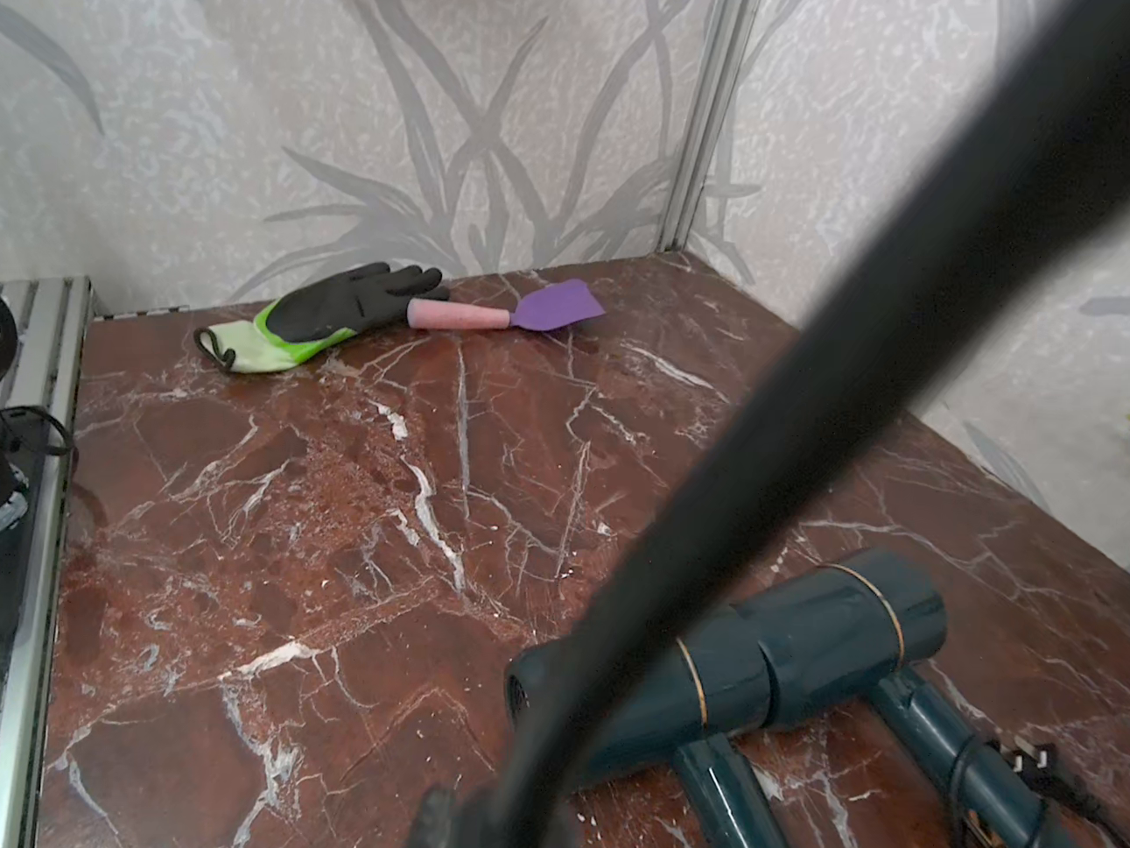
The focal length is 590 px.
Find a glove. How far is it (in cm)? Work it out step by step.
Location: (356, 300)
Edges: (214, 360), (437, 270)
Size in pixels = √((437 − 214)² + (360 − 270)²) = 240 px
True size ≈ 23.9 cm
Depth = focal length × true size ÷ size in pixels = 590 × 23.9 ÷ 240 = 58.8 cm
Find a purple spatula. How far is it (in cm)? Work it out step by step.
Location: (560, 303)
Edges: (408, 323), (596, 301)
Size in pixels = √((596 − 408)² + (323 − 301)²) = 189 px
True size ≈ 19.7 cm
Depth = focal length × true size ÷ size in pixels = 590 × 19.7 ÷ 189 = 61.5 cm
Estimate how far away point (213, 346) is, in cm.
51.8
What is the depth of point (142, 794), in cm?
28.1
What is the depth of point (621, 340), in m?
0.61
